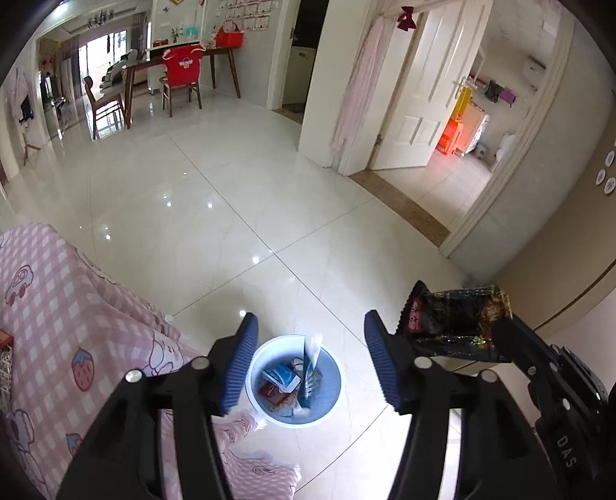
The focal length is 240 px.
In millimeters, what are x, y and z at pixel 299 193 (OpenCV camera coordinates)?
(-58, -370, 1336)

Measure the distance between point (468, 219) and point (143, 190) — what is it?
186.3 cm

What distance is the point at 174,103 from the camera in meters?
2.071

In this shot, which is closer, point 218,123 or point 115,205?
point 115,205

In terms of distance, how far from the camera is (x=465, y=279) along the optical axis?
3.843ft

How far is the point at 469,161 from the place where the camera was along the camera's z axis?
2613 millimetres

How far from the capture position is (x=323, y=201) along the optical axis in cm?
132.5

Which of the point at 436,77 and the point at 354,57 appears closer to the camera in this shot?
the point at 354,57

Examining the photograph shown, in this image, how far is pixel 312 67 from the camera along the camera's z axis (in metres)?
2.072

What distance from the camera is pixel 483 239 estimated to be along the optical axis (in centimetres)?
101.6

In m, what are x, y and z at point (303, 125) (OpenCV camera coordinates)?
(-0.043, -0.910, 1.466)

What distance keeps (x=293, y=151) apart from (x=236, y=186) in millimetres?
595

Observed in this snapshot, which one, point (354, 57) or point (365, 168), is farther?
point (365, 168)

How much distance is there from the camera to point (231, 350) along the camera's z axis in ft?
0.279

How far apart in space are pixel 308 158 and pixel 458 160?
7.093ft

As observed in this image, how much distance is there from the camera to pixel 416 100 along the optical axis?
4.110ft

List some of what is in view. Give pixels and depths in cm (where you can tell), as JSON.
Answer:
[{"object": "blue-and-white sachet", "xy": [310, 368]}, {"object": "blue bin", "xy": [334, 389], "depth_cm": 56.3}]

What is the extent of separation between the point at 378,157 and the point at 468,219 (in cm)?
81.6
